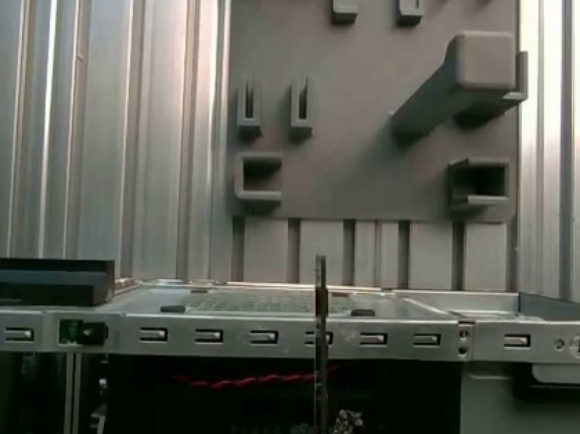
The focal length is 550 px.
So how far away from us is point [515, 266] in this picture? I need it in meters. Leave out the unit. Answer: 0.392
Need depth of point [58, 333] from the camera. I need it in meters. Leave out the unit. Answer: 0.217
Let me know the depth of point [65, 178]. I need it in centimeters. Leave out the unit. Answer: 38.4
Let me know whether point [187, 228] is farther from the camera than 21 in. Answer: Nope
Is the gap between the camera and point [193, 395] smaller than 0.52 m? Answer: Yep
